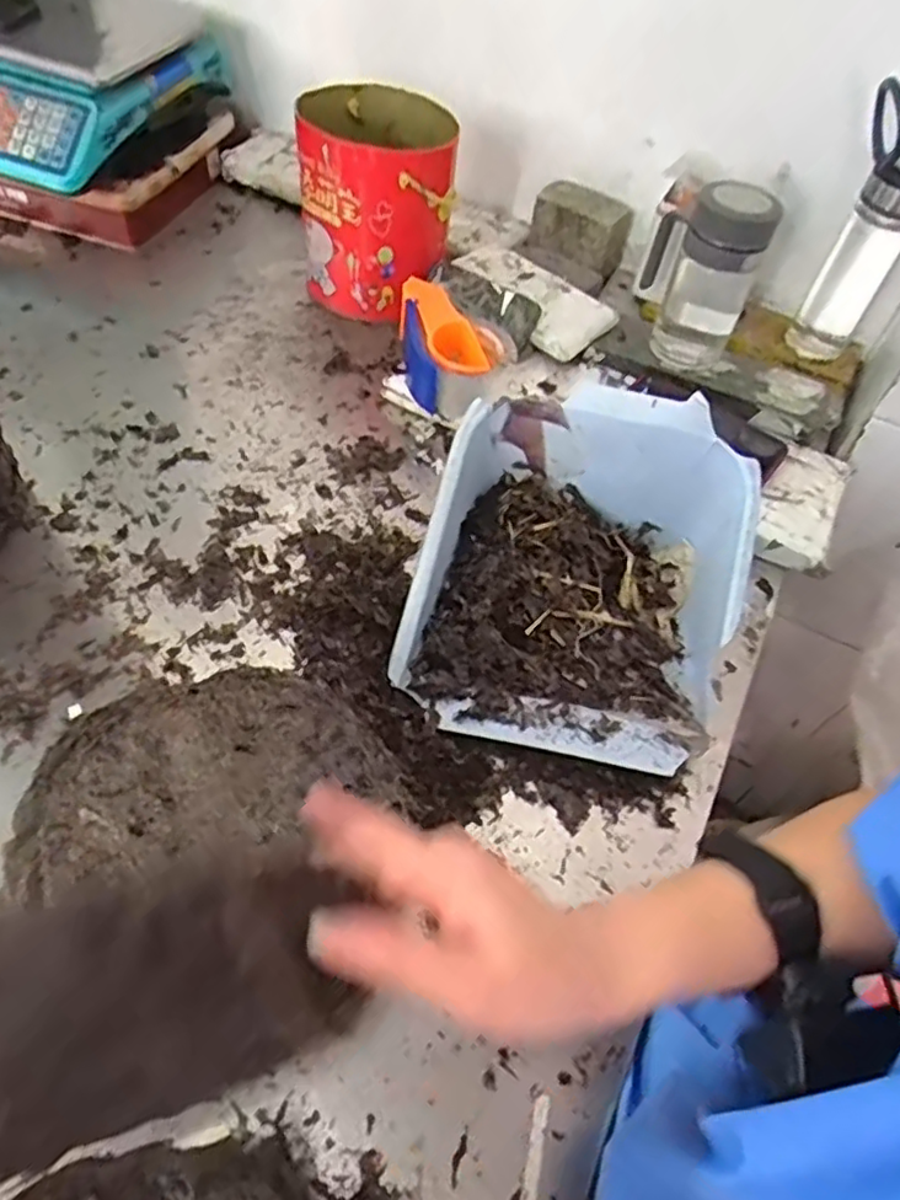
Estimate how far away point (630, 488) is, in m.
0.499
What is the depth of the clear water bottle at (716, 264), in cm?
75.1
